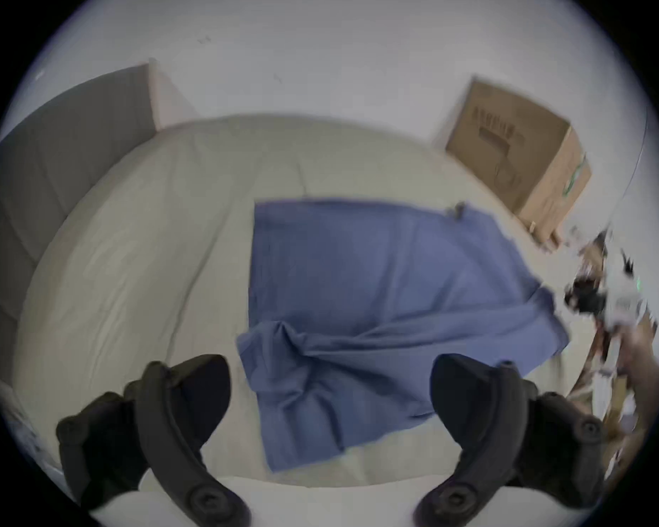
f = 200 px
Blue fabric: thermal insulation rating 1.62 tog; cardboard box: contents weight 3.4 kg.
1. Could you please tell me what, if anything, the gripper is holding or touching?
Neither of the two black grippers appears to be holding anything.
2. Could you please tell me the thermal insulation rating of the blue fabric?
The blue fabric's thermal insulation rating is 1.62 tog.
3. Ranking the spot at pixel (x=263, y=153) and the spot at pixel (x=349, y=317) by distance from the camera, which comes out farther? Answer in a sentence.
Of the two, the spot at pixel (x=263, y=153) and the spot at pixel (x=349, y=317), the farther is the spot at pixel (x=263, y=153).
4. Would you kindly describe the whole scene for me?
A piece of blue-purple fabric lies partly folded and wrinkled on a pale, cream-coloured surface, with two black gripper parts in the foreground. A brown cardboard box sits at the back right near a white wall, and a grey padded panel stands on the left. Some blurry clutter can be seen at the right edge.
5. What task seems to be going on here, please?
Folding or spreading out cloth.
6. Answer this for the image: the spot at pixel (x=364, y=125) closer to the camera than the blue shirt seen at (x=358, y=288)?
No
